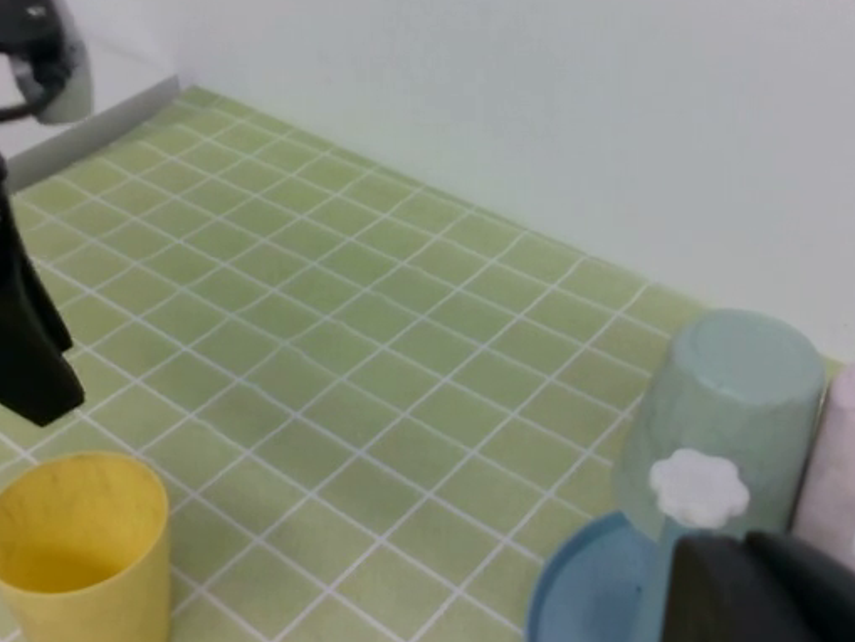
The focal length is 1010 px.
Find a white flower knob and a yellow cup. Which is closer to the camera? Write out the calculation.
White flower knob: pixel (699, 488), depth ≈ 35.0 cm
Yellow cup: pixel (76, 538), depth ≈ 47.0 cm
Depths: 35.0 < 47.0
Closer to the camera: white flower knob
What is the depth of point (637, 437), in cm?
42.8
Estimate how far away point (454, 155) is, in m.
0.771
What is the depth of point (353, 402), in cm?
61.2
